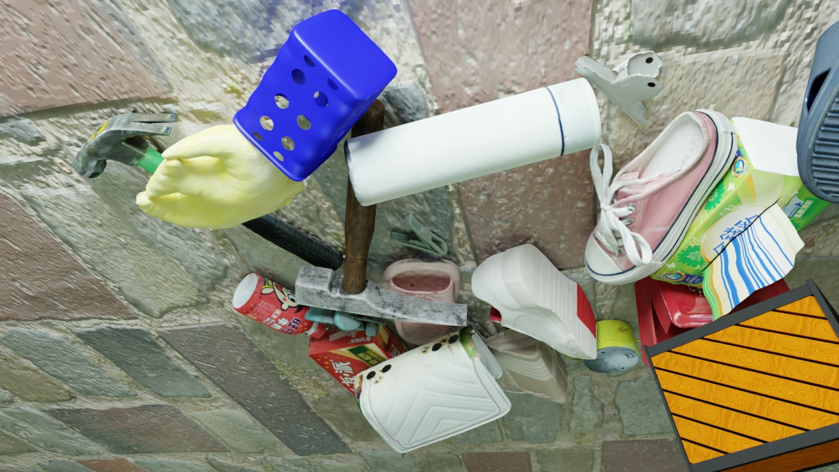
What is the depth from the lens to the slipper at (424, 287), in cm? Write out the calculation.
Opposite edges: (418, 259), (418, 345)
Actual size parallel to the image plane ≈ 12.1 cm
Size in pixels = 345 - 259 = 86 px
Focal length ≈ 600 px
Distance from the camera = focal length × actual size / size in pixels = 600 × 12.1 / 86 = 84.4 cm
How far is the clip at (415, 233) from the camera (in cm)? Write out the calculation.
Opposite edges: (392, 229), (448, 251)
Actual size parallel to the image plane ≈ 7.5 cm
Size in pixels = √((448 - 392)² + (251 - 229)²) = 60 px
Distance from the camera = focal length × actual size / size in pixels = 600 × 7.5 / 60 = 75.0 cm
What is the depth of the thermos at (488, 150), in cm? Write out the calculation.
Opposite edges: (349, 174), (599, 109)
Actual size parallel to the image plane ≈ 24.0 cm
Size in pixels = √((599 - 349)² + (174 - 109)²) = 258 px
Distance from the camera = focal length × actual size / size in pixels = 600 × 24.0 / 258 = 55.8 cm
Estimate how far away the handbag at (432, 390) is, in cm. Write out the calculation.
Opposite edges: (367, 420), (500, 365)
Actual size parallel to the image plane ≈ 21.3 cm
Size in pixels = √((500 - 367)² + (420 - 365)²) = 144 px
Distance from the camera = focal length × actual size / size in pixels = 600 × 21.3 / 144 = 88.8 cm
